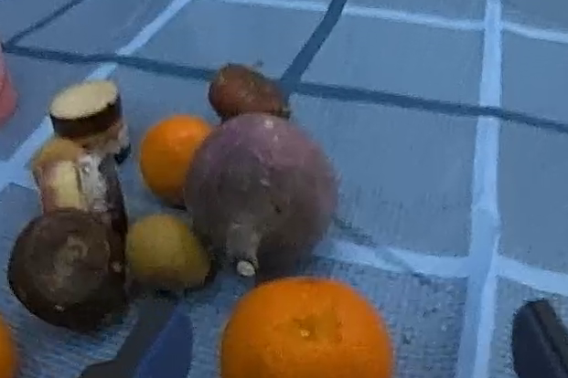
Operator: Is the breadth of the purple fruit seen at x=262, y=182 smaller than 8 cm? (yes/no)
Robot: Yes
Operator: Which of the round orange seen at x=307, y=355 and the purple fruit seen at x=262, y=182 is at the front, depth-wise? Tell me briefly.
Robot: The round orange is closer to the camera.
